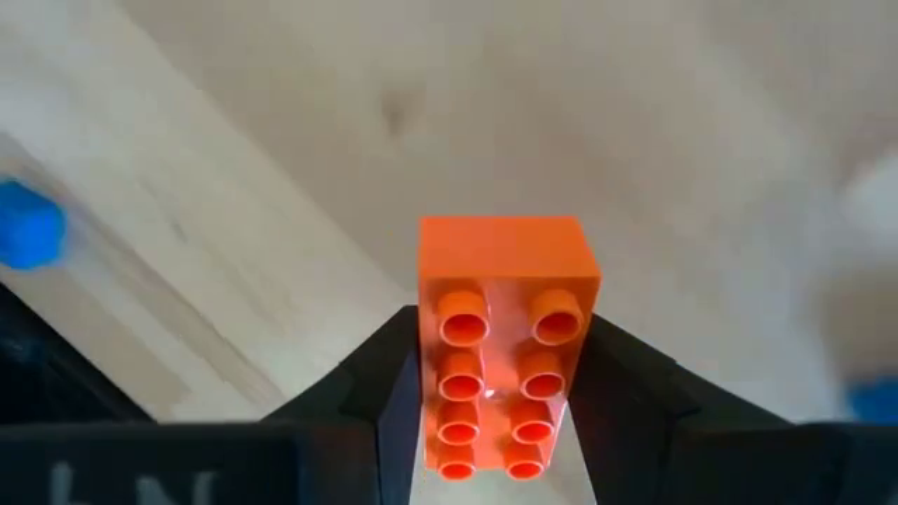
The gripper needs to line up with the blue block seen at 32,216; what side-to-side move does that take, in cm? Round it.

21 cm left

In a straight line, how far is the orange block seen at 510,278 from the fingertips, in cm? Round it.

4 cm

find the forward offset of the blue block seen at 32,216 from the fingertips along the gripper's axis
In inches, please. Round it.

4 in

